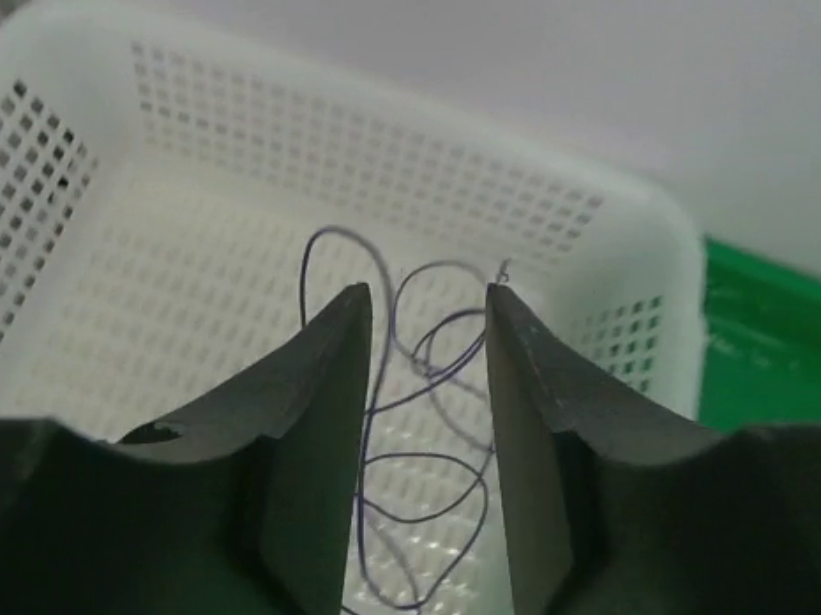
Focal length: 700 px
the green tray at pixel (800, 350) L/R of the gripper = right
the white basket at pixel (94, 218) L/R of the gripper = left
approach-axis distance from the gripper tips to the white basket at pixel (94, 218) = 16.7 cm
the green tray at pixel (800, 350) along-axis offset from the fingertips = 12.7 cm
